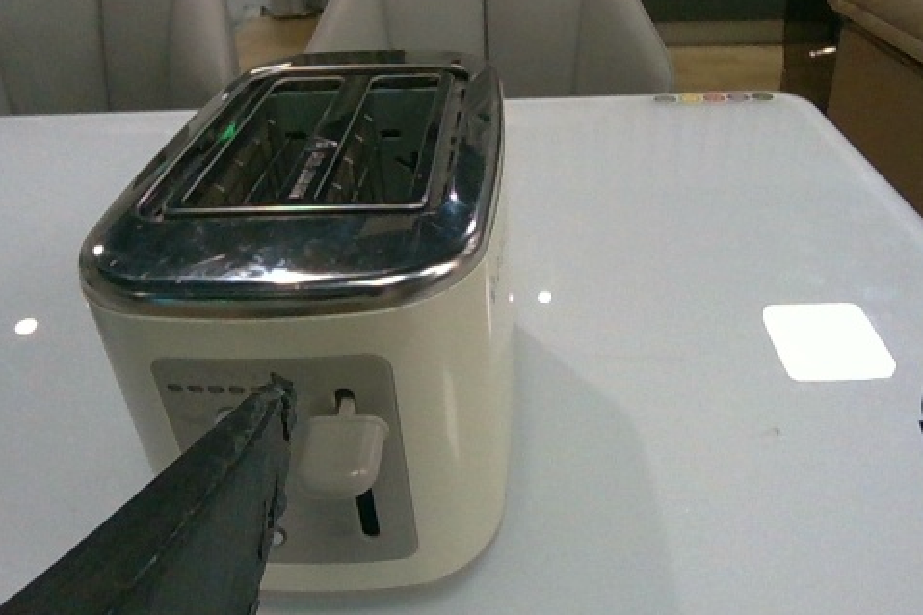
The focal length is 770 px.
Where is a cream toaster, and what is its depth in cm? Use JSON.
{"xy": [313, 320], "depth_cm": 25.0}
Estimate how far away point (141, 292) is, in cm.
24.9
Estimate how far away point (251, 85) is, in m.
0.411
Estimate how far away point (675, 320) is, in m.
0.530
